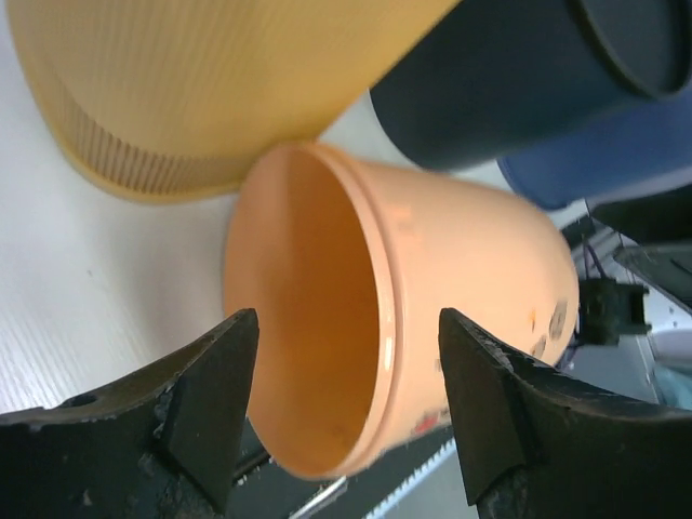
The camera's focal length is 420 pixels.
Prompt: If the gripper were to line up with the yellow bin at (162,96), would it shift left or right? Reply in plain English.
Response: The yellow bin at (162,96)? left.

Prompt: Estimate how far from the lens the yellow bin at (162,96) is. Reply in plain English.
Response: 248 mm.

